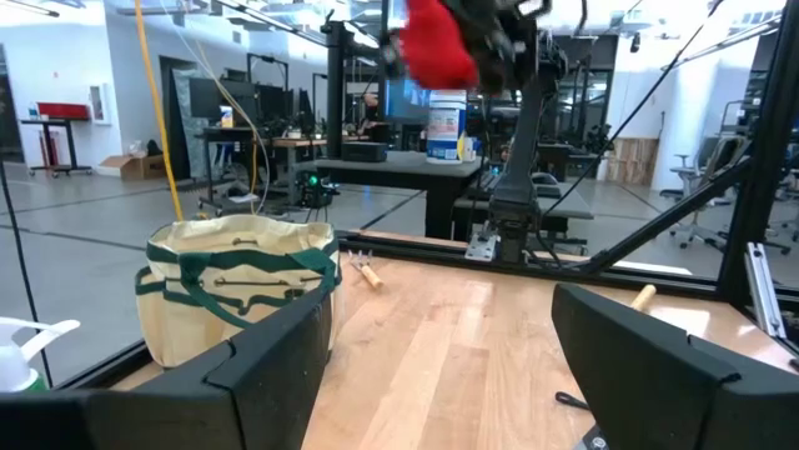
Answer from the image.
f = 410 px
Would the gripper have to move left or right to meet the spray bottle at (20, 379)?
[A] right
[B] left
B

Going 3 centimeters along the direction the fingers point: short of the spray bottle at (20, 379) still?
[A] No
[B] Yes
B

